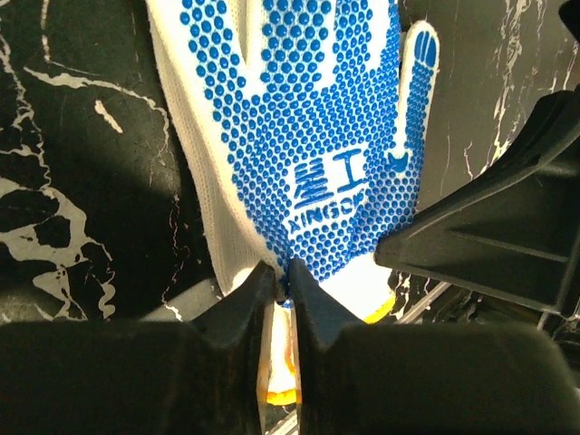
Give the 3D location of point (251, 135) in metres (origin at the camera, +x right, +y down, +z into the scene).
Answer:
(-0.011, -0.029, 0.122)

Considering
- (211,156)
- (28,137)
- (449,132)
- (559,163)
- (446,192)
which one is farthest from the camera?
(446,192)

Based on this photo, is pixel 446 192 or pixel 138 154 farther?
pixel 446 192

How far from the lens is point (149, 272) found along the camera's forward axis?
0.130 meters

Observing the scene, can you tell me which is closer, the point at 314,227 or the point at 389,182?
the point at 314,227

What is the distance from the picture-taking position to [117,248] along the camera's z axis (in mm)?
119

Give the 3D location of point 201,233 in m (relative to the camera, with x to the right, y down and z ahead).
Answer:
(-0.032, 0.005, 0.139)

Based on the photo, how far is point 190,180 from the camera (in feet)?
0.420

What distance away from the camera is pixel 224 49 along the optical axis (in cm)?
10.6

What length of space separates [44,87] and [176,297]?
0.276 ft

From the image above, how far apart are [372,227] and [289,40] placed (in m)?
0.094

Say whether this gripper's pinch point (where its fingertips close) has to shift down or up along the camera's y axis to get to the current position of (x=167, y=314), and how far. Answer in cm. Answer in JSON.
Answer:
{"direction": "down", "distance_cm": 1.9}

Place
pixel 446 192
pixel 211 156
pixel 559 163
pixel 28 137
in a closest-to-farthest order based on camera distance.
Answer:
pixel 28 137 → pixel 211 156 → pixel 559 163 → pixel 446 192

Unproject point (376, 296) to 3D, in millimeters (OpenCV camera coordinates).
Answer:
(51, 41, 192)

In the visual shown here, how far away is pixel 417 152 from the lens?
0.179 meters

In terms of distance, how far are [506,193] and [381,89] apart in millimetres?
77

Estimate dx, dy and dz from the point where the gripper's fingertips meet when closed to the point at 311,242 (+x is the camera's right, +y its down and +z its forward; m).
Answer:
(0.013, -0.009, 0.004)

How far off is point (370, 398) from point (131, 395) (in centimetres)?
2.0

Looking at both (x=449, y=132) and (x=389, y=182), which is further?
(x=449, y=132)

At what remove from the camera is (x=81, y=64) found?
0.314ft

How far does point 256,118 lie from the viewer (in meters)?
0.121

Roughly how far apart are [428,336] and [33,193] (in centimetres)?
10.8

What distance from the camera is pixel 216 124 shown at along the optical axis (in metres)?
0.112

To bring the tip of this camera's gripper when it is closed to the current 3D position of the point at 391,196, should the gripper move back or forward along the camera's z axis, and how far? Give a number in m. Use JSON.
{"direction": "forward", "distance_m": 0.026}

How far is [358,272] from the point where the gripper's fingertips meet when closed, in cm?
4.7

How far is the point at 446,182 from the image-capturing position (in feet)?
0.834
